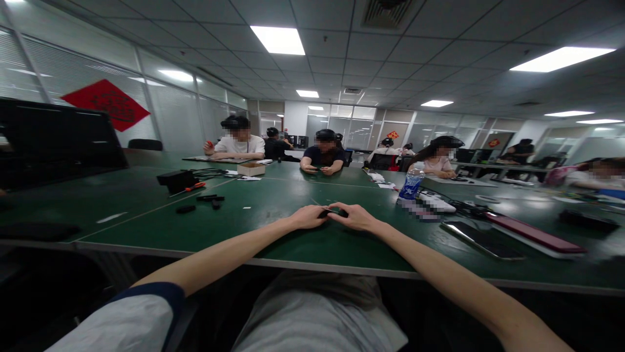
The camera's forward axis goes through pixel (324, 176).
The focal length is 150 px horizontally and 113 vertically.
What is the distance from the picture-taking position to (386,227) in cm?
36.7

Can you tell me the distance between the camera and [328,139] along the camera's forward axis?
1.209 meters

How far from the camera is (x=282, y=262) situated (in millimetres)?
296

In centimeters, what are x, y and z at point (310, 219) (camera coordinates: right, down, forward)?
(-3.5, 14.5, 38.9)

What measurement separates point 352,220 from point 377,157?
248.4cm

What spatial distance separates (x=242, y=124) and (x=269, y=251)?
148.7 centimetres

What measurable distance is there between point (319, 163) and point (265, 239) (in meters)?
1.141

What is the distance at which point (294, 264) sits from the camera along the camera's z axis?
11.67 inches

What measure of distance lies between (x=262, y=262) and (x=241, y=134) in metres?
1.497

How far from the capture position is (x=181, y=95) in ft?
11.324

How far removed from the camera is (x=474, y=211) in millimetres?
619

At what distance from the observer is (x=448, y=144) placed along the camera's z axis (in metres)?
1.342

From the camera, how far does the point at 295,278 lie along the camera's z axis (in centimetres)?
42.8

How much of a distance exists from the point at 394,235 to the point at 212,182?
2.644 feet

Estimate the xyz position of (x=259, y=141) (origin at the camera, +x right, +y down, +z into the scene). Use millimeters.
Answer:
(-648, -464, 1515)

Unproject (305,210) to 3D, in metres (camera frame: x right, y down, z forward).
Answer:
(-0.051, 0.118, 0.398)

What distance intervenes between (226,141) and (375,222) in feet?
5.825

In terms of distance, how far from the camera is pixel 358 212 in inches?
15.57
